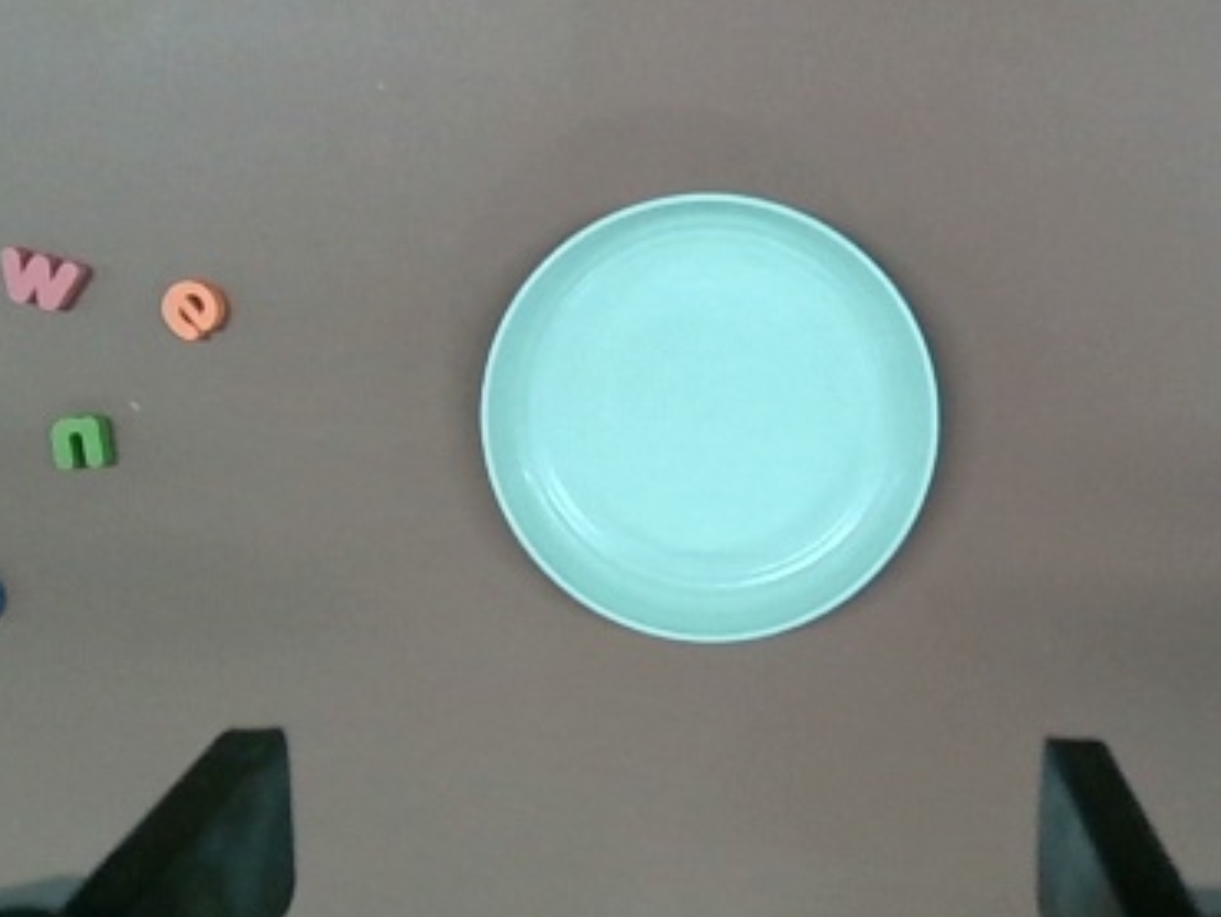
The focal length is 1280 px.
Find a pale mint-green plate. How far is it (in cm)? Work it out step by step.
Pixel: (711, 380)
Edges: (483, 418), (935, 418)
Apparent size = 935 - 483 = 452 px
True size: about 19.7 cm
Distance from the camera = focal length * true size / apparent size = 1280 * 19.7 / 452 = 55.8 cm
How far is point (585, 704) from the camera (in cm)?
59.6
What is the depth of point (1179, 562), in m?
0.58
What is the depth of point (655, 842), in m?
0.60
